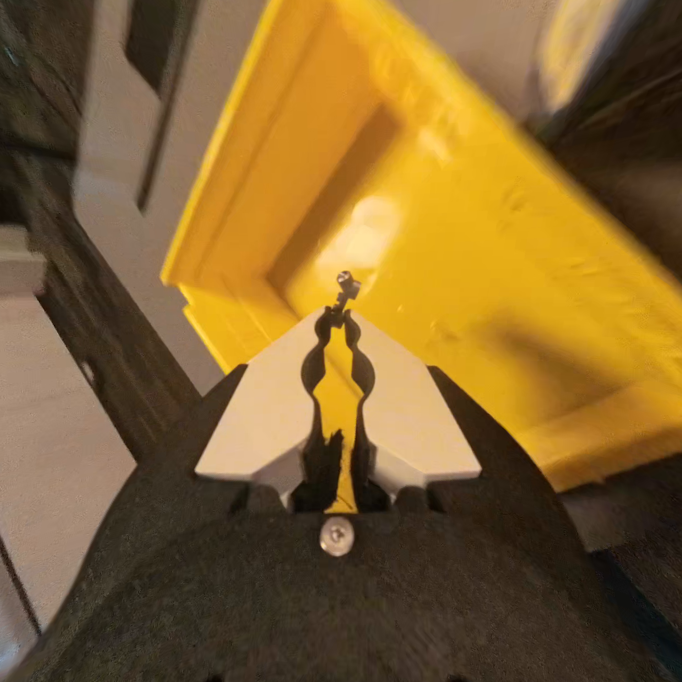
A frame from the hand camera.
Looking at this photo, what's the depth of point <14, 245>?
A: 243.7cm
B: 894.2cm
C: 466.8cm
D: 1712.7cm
A
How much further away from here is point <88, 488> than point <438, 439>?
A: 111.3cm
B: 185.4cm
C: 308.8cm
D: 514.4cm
B
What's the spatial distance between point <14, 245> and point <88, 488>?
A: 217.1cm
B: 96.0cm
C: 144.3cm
A
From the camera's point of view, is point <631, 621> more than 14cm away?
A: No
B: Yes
B
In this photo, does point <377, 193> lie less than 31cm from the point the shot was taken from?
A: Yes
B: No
A
